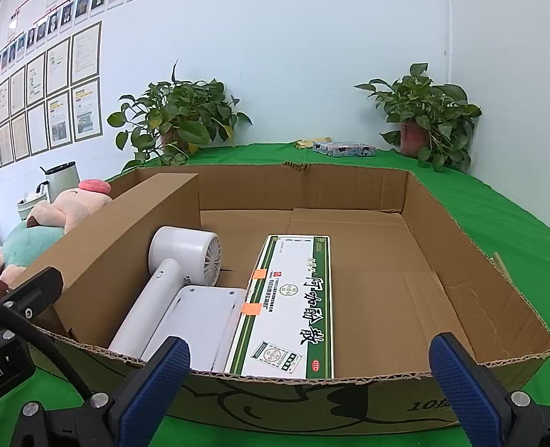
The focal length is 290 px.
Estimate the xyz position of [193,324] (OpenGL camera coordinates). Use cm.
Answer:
(-6.0, -7.2, -19.4)

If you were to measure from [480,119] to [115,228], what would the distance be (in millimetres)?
1060

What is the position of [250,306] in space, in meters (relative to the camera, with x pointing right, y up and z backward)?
(-0.018, -0.057, -0.195)

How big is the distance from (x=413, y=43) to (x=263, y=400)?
134.0 centimetres

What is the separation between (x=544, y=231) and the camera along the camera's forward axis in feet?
1.356

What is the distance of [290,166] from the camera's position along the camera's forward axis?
0.429 m

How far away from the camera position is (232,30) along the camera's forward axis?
1048 mm

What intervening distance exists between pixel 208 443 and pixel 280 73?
1.239 meters

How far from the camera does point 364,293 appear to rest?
10.16 inches

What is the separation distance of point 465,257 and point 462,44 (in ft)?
3.654

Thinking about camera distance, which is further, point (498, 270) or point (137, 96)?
point (137, 96)

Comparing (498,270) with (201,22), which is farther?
(201,22)

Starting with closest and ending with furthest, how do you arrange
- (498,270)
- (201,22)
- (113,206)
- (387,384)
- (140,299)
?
1. (387,384)
2. (498,270)
3. (140,299)
4. (113,206)
5. (201,22)

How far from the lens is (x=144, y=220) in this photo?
0.240 m

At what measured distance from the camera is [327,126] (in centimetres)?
117.4

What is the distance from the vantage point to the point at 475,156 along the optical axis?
815mm

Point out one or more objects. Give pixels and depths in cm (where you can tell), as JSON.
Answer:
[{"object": "shallow cardboard box", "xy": [471, 251], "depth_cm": 20.5}, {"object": "plush pig", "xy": [59, 214]}, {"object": "white hair dryer", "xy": [181, 265], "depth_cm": 24.4}, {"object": "long brown carton", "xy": [120, 237], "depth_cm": 20.4}, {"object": "box floor", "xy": [392, 284], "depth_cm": 26.7}, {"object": "green-and-white box", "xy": [298, 303], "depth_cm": 19.4}]

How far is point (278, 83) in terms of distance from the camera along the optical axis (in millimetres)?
1124
